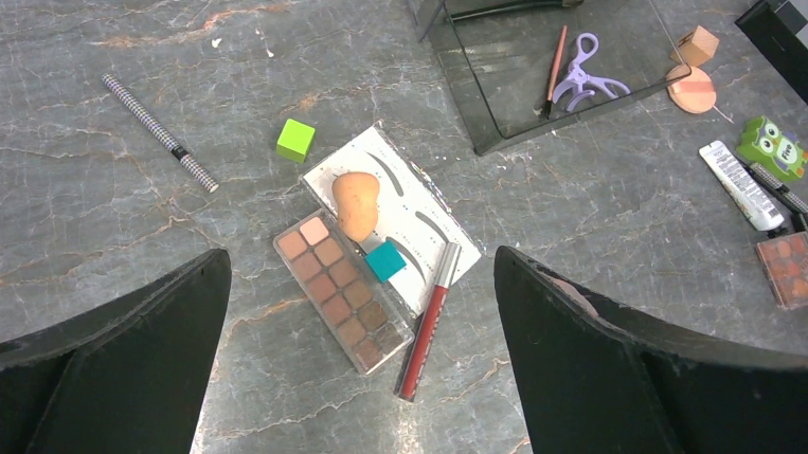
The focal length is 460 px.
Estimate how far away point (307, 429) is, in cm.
33.9
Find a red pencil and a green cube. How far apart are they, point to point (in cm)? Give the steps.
Red pencil: pixel (444, 273), depth ≈ 38.2 cm
Green cube: pixel (294, 141), depth ≈ 37.0 cm
Gap in the image plane ≈ 16.4 cm
Depth gap = 38.2 − 37.0 = 1.2 cm
Total distance = √(gap in the image plane² + depth gap²) = √(16.4² + 1.2²) = 16.4 cm
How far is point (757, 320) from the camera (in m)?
0.455
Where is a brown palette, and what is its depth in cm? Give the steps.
Pixel: (370, 329)
Opposite edges: (298, 225), (389, 357)
Size in the image = √((389 − 298)² + (357 − 225)²) = 160 px
Real size ≈ 12.8 cm
Distance = focal length × real size ÷ size in the image = 460 × 12.8 ÷ 160 = 36.8 cm
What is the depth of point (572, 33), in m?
0.500
